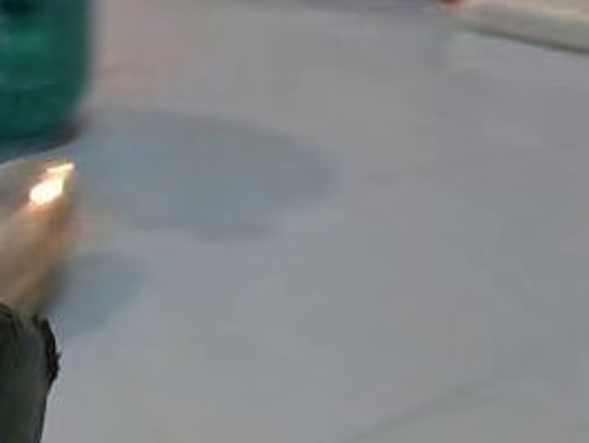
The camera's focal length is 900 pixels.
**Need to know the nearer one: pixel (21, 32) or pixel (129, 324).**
pixel (129, 324)

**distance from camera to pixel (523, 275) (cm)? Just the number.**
26.4

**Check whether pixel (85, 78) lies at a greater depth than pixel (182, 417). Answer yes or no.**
yes

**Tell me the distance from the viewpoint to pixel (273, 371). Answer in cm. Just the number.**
20.4

